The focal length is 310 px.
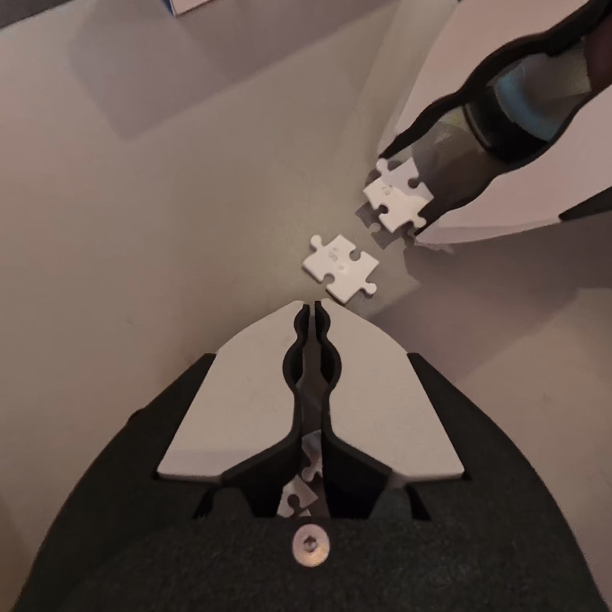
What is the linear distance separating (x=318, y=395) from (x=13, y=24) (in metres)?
0.23

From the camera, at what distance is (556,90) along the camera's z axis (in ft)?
0.56

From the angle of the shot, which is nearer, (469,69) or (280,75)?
(469,69)

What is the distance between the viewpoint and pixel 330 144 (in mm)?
171

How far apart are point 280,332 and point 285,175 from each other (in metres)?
0.10

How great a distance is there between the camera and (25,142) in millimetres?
159

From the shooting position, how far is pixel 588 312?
0.16m

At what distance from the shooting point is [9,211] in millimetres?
152

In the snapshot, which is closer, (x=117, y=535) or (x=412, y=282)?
(x=117, y=535)

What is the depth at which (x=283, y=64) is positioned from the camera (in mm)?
178

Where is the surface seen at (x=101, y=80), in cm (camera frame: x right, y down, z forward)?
(-10.1, -11.0, 16.8)

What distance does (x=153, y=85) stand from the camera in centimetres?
17.0

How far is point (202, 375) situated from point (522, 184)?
125 mm

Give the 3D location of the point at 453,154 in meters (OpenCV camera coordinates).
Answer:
(0.082, -0.081, 0.176)

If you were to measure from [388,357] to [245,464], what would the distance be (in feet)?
0.16

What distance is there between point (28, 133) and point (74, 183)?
32 millimetres

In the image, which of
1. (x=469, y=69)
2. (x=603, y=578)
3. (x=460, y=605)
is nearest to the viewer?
(x=460, y=605)

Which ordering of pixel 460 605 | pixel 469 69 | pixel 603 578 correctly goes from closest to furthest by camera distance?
pixel 460 605 < pixel 469 69 < pixel 603 578

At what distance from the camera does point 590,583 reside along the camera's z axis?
4.4cm

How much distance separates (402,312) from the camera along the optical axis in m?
0.16

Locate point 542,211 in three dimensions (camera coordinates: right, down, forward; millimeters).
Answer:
(84, -32, 110)

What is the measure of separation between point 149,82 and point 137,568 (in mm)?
203

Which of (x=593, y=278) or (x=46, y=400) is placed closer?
(x=46, y=400)
